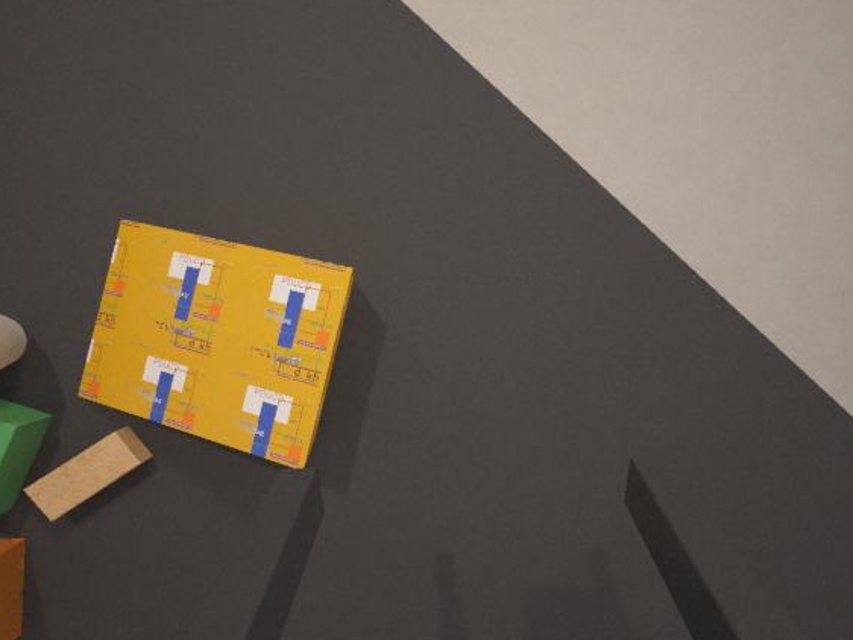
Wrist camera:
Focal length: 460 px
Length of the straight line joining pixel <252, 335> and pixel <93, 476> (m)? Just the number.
0.129

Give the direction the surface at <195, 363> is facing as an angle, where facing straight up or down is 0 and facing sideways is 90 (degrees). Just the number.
26

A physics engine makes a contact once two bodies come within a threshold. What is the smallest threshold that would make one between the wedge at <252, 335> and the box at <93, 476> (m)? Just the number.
0.012

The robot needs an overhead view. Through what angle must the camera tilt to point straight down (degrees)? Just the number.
8

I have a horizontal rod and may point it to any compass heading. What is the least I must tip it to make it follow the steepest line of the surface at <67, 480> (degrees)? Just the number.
0

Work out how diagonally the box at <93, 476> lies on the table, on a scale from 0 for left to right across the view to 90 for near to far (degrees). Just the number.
34

